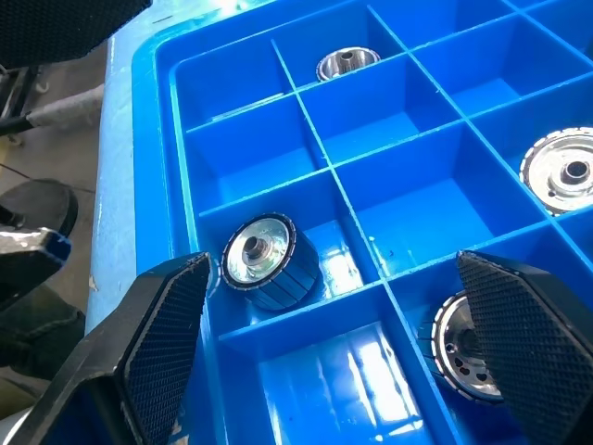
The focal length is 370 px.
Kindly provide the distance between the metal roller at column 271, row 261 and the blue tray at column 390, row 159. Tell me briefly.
Roughly 6.2 cm in a straight line.
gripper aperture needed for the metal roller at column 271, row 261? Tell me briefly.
Roughly 3.7 cm.
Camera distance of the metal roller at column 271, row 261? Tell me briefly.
Maybe 13.5 cm.
